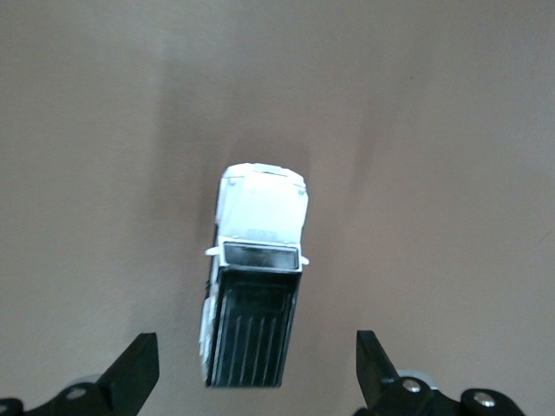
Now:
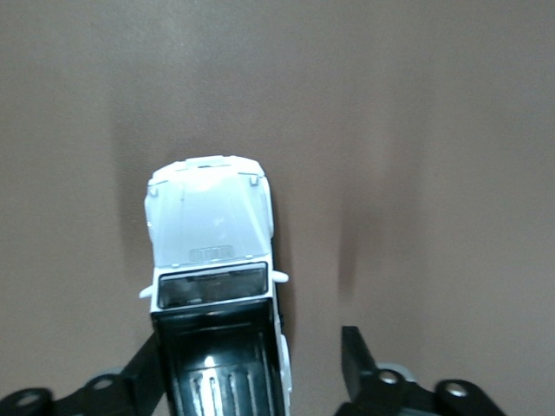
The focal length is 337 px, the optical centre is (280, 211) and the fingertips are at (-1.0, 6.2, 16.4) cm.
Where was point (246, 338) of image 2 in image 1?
[279, 296]
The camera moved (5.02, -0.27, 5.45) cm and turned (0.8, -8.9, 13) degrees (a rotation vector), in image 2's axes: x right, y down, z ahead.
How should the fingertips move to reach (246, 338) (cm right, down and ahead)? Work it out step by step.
Same point in image 1: (279, 296)
Lens distortion: small
Corrected for the turn = (279, 296) rotated by (-0.8, 8.9, -13) degrees = (352, 294)
Disparity in x = 352 − 246 = 106 px
Pixels from centre = 352 − 280 = 72 px
Depth = (focal length × move right − pixels from centre × move ahead) / disparity = (337 × 5.02 − 72 × 5.45) / 106 = (1691.74 − 392.4) / 106 = 1299.34 / 106 = 12.3 cm
Right of the camera = (x − centre x) × depth / focal length = (246 − 280) × 12.3 / 337 = -1.2 cm
Down from the camera = (y − centre y) × depth / focal length = (338 − 211) × 12.3 / 337 = 4.6 cm
Offset = (right, down, depth) − fingertips = (-1.2, 4.6, 12.3) − (-1.0, 6.2, 16.4) = (-0.2, -1.6, -4.1) cm
Is that point where the fingertips would close? no
